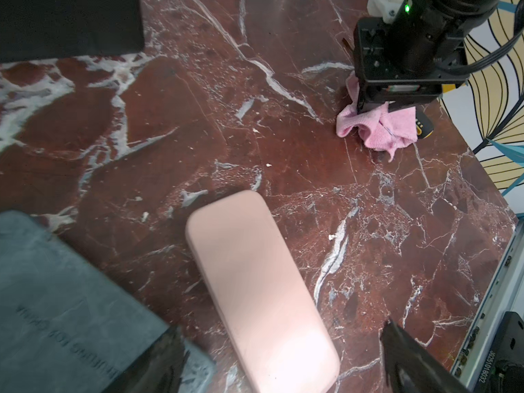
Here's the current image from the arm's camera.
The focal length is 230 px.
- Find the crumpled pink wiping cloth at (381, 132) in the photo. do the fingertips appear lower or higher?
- Lower
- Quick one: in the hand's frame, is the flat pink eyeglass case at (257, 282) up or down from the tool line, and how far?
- Down: 0.047 meters
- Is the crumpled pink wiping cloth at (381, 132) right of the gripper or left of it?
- Right
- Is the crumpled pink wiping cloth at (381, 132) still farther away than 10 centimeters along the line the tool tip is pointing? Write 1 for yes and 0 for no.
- 1
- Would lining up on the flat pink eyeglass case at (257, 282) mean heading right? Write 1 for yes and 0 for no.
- 0
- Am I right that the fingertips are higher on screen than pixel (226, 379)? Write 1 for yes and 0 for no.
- 1
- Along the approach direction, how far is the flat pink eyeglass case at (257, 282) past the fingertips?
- 0.073 meters
